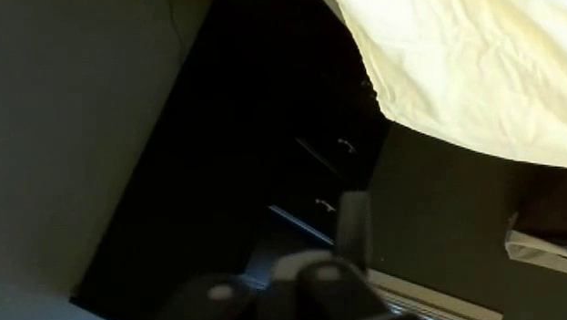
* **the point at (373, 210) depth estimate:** 232.8 cm
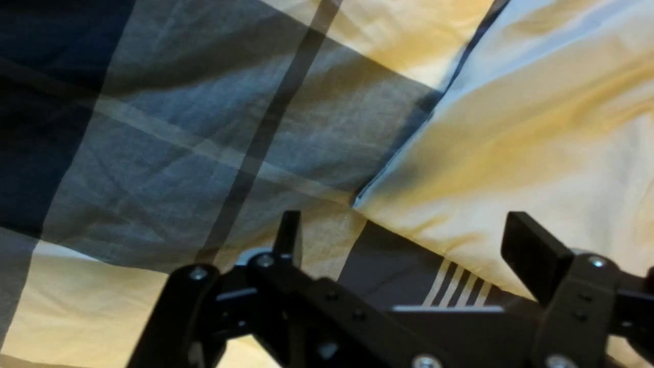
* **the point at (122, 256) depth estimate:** 20.2 cm
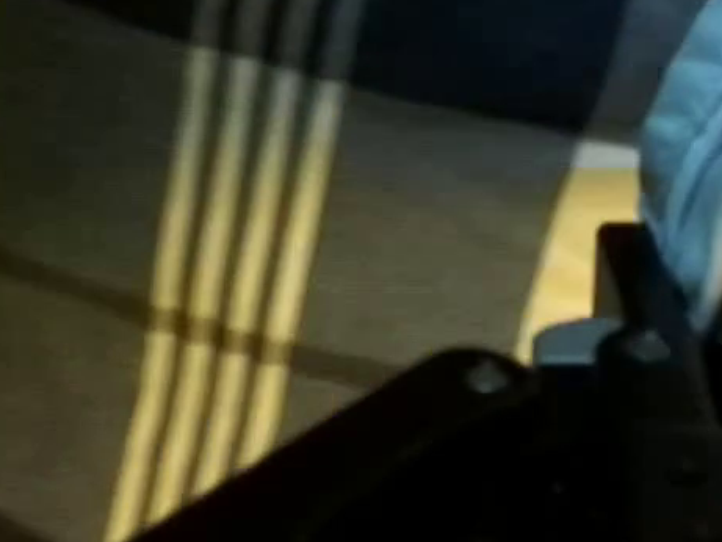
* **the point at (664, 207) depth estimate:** 14.9 cm
